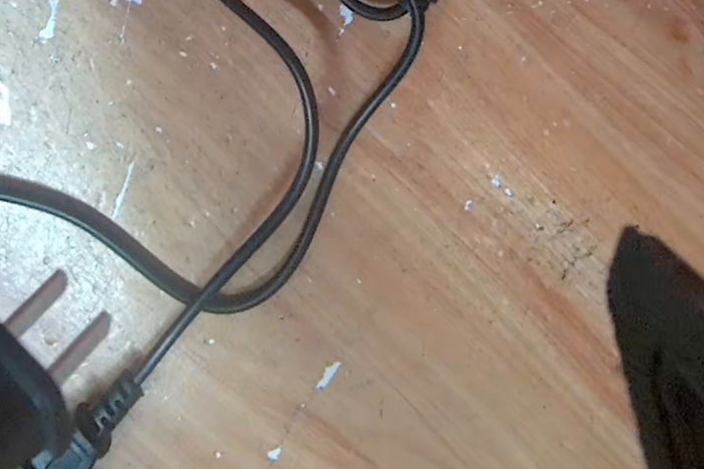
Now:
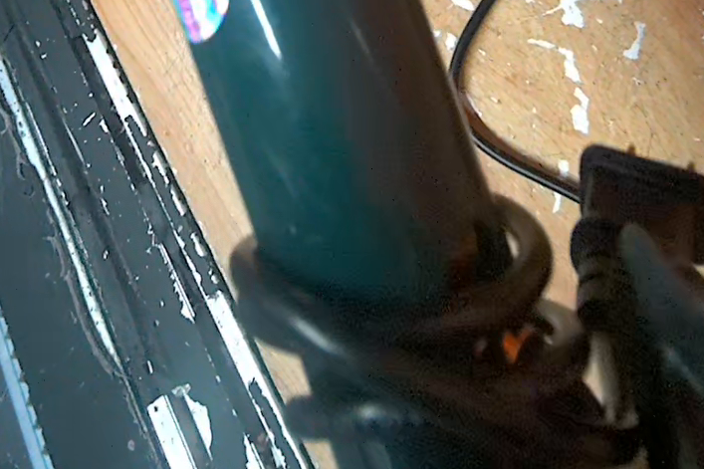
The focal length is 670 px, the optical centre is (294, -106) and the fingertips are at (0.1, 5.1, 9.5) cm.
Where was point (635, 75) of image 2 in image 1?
[52, 54]
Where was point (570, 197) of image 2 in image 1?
out of view
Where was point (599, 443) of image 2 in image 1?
out of view
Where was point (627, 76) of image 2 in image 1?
[45, 56]
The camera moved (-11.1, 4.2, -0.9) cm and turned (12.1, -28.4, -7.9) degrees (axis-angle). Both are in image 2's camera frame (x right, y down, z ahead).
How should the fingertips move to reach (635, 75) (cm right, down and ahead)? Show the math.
Match in image 1: (52, 54)
Lens distortion: small
Without the rotation = (52, 54) rotated by (-12.1, 28.4, 7.9) degrees = (360, 188)
Shift in x = 360 - 635 = -275 px
Pixels from centre = 360 - 294 = 66 px
Depth = (focal length * move right - pixels from centre * move ahead) / shift = (670 * (-11.1) - 66 * (-0.9)) / (-275) = (-7437 - (-59.4)) / (-275) = -7377.6 / (-275) = 26.8 cm
Right of the camera ~ 13.7 cm
Down from the camera ~ 6.8 cm
Offset = (right, down, depth) - fingertips = (13.7, 6.8, 26.8) - (0.1, 5.1, 9.5) = (13.6, 1.7, 17.3) cm
Would the fingertips close on that exact spot? no
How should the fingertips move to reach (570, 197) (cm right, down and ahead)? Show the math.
Match in image 1: out of view, so can't triangulate
Estimated depth ~ 26.5 cm
Right of the camera ~ 10.9 cm
Down from the camera ~ 11.2 cm
Offset = (right, down, depth) - fingertips = (10.9, 11.2, 26.5) - (0.1, 5.1, 9.5) = (10.8, 6.1, 17.0) cm
Would the fingertips close on that exact spot? no
